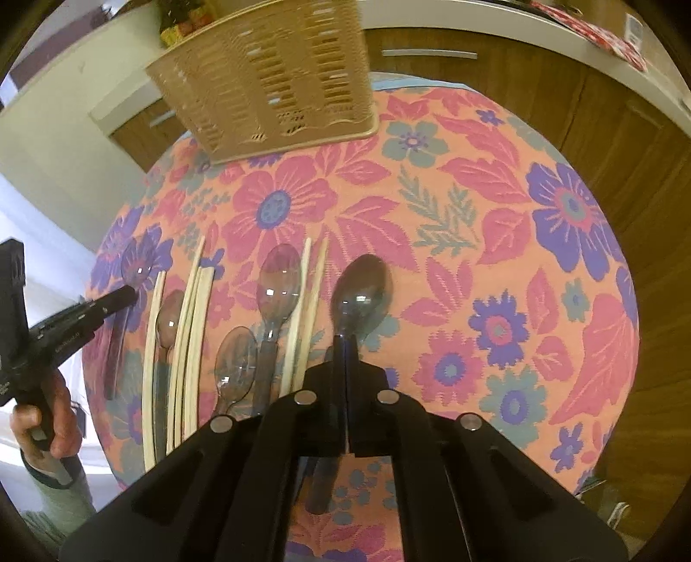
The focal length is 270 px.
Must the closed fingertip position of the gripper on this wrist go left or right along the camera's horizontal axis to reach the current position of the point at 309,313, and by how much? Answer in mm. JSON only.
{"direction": "left", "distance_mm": 23}

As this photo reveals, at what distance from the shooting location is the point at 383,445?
0.07 meters

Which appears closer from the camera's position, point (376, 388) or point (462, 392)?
point (376, 388)

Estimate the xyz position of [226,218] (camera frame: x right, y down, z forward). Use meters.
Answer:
(-0.103, -0.055, 0.211)

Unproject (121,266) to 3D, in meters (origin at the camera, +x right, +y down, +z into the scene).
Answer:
(-0.258, -0.017, 0.226)

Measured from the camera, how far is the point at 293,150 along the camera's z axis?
0.746 ft

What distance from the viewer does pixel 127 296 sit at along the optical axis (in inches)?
7.39

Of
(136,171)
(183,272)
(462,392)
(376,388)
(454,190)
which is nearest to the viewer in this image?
(376,388)

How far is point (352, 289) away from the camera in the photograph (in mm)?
154

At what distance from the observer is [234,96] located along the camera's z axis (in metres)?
0.17

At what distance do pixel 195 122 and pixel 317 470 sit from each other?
30.1 cm

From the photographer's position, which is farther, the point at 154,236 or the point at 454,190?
the point at 154,236

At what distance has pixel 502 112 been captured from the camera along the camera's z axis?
8.11 inches

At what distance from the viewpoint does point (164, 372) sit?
0.17 m

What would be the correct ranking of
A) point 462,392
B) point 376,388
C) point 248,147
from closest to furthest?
point 376,388 < point 462,392 < point 248,147

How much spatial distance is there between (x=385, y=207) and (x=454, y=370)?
11.9 cm

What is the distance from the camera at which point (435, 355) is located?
0.463ft

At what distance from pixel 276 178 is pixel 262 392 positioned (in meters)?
0.17

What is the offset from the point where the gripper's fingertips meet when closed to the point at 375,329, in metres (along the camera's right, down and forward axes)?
(0.017, -0.008, 0.024)

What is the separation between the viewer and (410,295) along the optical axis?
157 millimetres

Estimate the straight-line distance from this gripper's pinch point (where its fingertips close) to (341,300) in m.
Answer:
0.04

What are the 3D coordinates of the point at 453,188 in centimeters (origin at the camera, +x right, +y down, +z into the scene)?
(8.2, -7.0, 18.0)

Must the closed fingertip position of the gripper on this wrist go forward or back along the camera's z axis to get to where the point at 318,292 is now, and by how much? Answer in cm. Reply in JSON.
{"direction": "forward", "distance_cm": 3.9}

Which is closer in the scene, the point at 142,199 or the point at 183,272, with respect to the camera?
the point at 183,272

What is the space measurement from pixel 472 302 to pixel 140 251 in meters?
0.31

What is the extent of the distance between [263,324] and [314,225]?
0.259 feet
